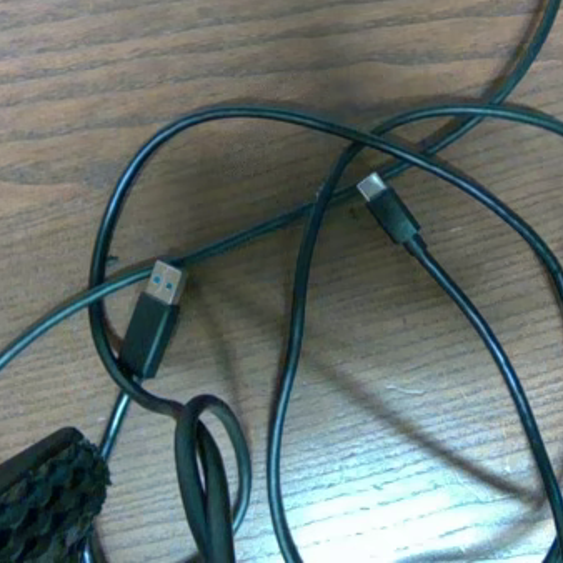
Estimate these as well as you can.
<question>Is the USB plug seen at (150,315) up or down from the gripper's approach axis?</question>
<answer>down</answer>
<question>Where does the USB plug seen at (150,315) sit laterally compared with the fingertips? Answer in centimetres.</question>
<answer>left: 6.1</answer>
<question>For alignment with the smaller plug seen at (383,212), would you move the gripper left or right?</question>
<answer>right</answer>
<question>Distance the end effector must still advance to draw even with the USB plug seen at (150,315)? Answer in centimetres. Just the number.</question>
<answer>8.5</answer>
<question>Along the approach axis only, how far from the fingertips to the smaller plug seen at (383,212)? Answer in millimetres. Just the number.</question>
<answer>100</answer>
